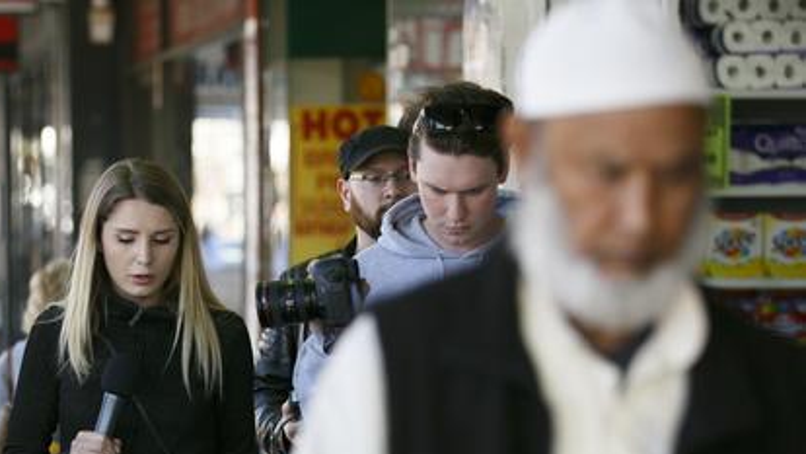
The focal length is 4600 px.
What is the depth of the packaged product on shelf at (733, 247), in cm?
1745.3
